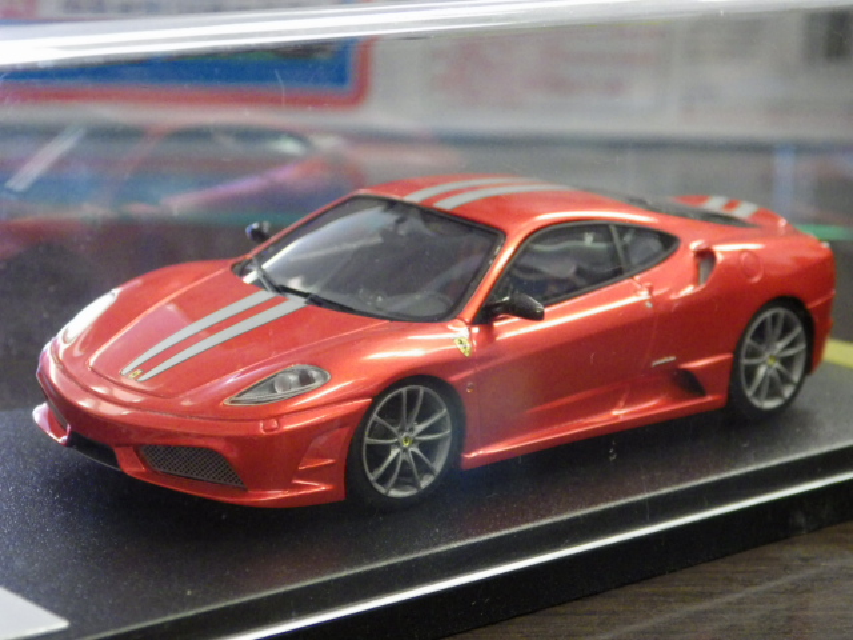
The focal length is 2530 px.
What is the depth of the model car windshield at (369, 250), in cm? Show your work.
Edges: (235, 269), (501, 237)
Actual span ≈ 3.0 cm
Span in the image = √((501 - 235)² + (269 - 237)²) = 268 px
Depth = focal length × actual span / span in the image = 2530 × 3.0 / 268 = 28.3 cm
